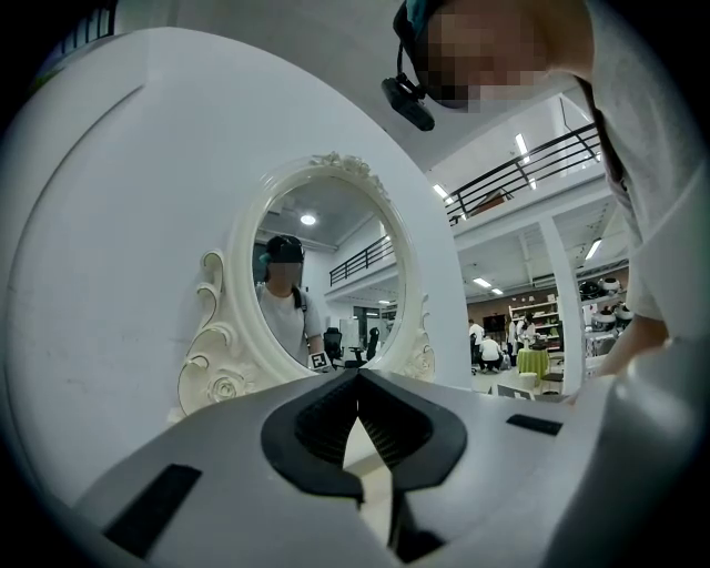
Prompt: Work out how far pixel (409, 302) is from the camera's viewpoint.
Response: The camera is 20.5 in from pixel (409, 302).

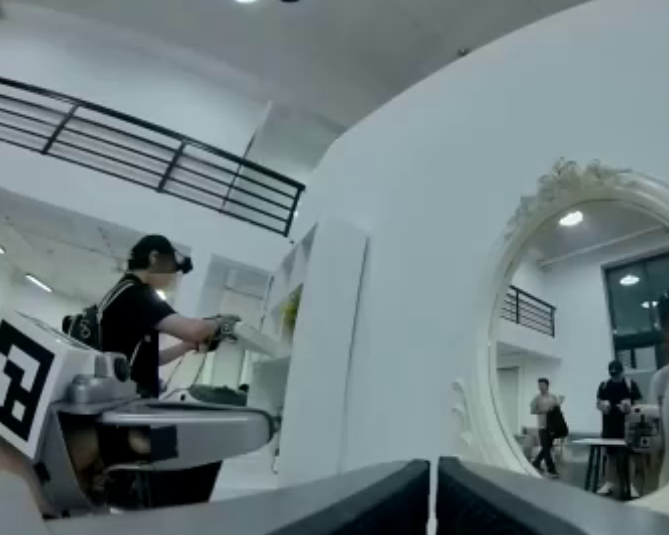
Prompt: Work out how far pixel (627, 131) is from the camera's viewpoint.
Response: The camera is 15.8 in from pixel (627, 131).

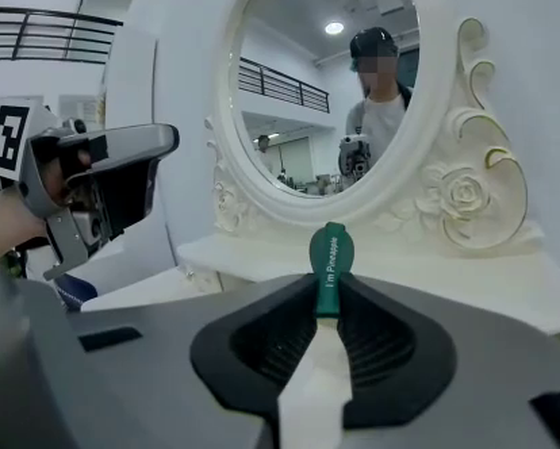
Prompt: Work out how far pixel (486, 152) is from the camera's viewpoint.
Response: The camera is 6.1 in from pixel (486, 152).

